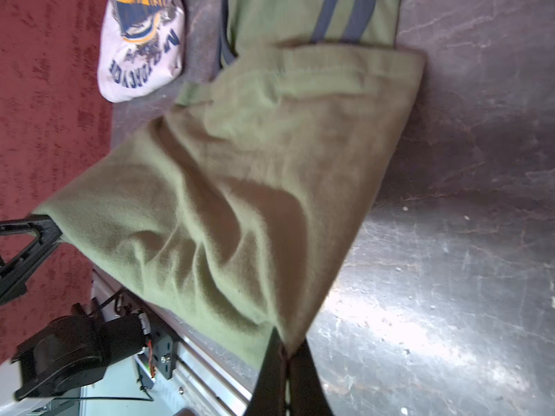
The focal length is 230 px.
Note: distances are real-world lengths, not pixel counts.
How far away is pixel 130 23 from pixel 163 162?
0.385m

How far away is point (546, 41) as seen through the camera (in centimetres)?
13.4

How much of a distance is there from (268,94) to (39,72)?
59.4 cm

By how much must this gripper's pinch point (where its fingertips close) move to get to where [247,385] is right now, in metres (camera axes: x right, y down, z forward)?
(-0.038, 0.153, 0.194)

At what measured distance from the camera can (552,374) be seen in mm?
135

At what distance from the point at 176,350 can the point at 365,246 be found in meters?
0.350

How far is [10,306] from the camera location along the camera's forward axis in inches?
20.87

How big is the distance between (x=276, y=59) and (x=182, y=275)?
0.190 meters

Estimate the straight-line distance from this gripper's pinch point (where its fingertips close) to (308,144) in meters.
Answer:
0.121

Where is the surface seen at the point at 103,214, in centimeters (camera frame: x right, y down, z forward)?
(-14.4, 0.5, 19.7)

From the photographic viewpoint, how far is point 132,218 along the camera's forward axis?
19.3cm

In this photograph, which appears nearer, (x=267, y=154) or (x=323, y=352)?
(x=267, y=154)

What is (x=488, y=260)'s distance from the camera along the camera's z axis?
0.499 ft

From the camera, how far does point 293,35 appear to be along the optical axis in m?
0.227

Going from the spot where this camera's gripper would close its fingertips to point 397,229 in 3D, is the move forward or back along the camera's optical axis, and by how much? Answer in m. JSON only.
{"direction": "forward", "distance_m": 0.090}

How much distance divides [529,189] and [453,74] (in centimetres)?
8.7

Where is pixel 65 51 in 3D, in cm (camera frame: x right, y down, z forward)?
(-47.1, -32.7, 52.4)

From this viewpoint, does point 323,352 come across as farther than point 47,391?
No

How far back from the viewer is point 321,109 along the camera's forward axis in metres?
0.182

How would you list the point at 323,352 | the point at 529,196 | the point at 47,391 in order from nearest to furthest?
the point at 529,196 → the point at 323,352 → the point at 47,391

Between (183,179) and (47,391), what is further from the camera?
(47,391)

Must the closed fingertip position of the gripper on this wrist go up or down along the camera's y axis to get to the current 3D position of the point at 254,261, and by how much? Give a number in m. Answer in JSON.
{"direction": "up", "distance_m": 0.024}

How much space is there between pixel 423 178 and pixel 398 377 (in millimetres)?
149

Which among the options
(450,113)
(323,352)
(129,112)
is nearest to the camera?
(450,113)

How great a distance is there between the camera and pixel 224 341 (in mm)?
114

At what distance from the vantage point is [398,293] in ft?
0.610

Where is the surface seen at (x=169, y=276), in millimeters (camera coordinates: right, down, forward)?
(-68, 40, 149)
